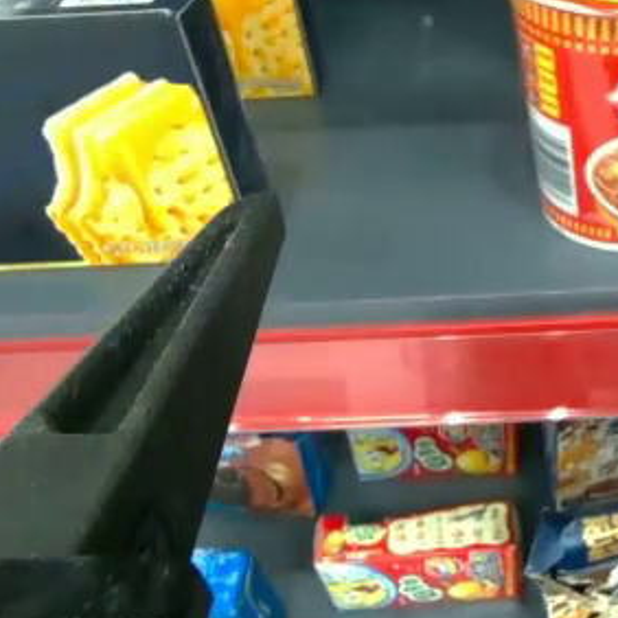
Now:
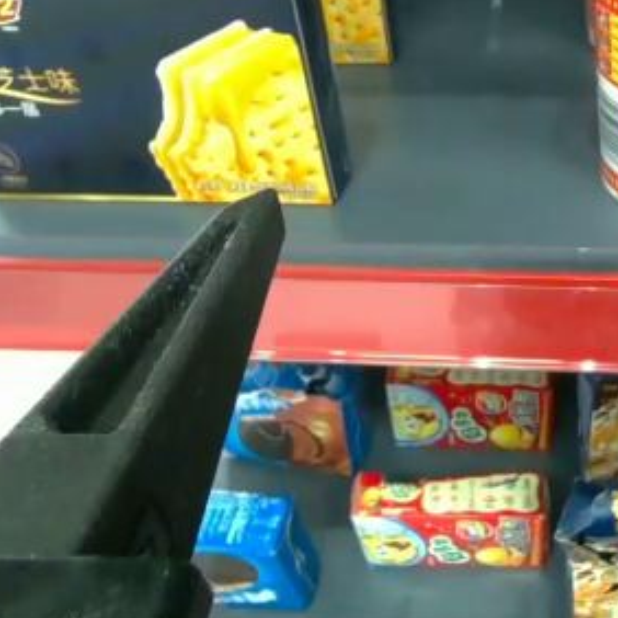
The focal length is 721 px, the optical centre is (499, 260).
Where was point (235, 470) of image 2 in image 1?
hidden
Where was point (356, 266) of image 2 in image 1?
[282, 327]
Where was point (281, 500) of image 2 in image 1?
[239, 555]
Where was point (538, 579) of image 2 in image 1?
[514, 610]
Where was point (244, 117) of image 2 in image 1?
[147, 174]
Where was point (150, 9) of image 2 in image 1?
[27, 66]
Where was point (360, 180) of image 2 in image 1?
[285, 229]
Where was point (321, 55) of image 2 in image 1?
[226, 103]
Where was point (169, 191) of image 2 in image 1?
[75, 256]
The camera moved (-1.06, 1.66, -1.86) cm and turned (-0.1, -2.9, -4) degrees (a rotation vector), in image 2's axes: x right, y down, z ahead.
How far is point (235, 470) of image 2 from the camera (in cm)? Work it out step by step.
Same point in image 1: hidden, so can't triangulate
Estimated depth ≈ 67.1 cm
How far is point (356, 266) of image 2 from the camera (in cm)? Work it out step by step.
Same point in image 1: (282, 327)
Lens distortion: small
With the camera's turn undone = (282, 327) rotated by (0.1, 2.9, 4) degrees = (317, 311)
Shift in y = 311 - 266 = 45 px
Pixels from centre = 311 - 260 = 51 px
Depth = (focal length * move down - pixels from centre * move ahead) / shift = (721 * 1.66 - 51 * (-1.86)) / 45 = (1196.86 - (-94.86)) / 45 = 1291.72 / 45 = 28.7 cm
